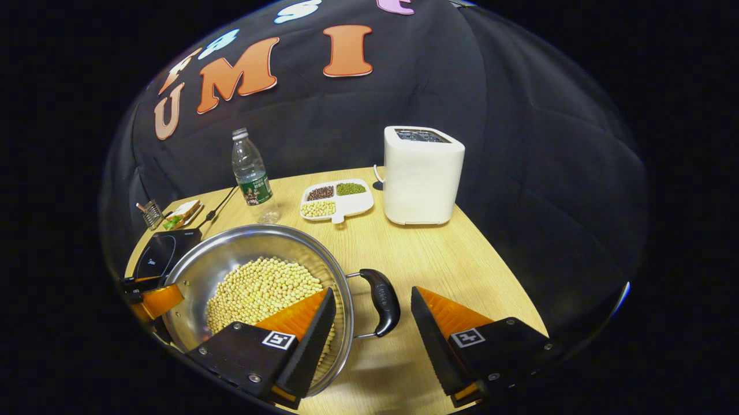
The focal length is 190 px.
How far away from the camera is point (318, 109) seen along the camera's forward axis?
1.724 feet

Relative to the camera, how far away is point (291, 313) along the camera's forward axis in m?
0.101

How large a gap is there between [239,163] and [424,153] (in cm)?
31.5

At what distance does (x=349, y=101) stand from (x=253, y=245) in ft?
1.887

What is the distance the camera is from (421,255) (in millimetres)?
269

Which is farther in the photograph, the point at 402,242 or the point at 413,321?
the point at 402,242

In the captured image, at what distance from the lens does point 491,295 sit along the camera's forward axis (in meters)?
0.188

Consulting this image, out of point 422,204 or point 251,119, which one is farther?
point 251,119

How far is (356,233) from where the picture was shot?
321mm

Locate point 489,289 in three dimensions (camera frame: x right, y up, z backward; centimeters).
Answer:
(16.6, -12.1, -19.8)

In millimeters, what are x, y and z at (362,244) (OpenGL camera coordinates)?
(-13, -59, -299)

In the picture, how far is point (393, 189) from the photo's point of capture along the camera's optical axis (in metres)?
0.290

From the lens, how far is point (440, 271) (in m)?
0.239

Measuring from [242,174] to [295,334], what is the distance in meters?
0.319

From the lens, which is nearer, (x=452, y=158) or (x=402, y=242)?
(x=452, y=158)

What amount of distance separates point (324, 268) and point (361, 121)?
57.1cm

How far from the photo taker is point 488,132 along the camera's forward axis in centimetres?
53.9

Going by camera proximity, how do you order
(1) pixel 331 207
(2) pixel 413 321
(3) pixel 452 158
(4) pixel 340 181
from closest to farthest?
1. (2) pixel 413 321
2. (3) pixel 452 158
3. (1) pixel 331 207
4. (4) pixel 340 181

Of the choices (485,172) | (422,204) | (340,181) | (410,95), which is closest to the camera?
(422,204)

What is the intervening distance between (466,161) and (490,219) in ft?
0.945

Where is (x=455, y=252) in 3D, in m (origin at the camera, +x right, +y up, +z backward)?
(0.134, -0.073, -0.265)

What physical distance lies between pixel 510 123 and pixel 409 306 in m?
0.707

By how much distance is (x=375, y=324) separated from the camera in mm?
180
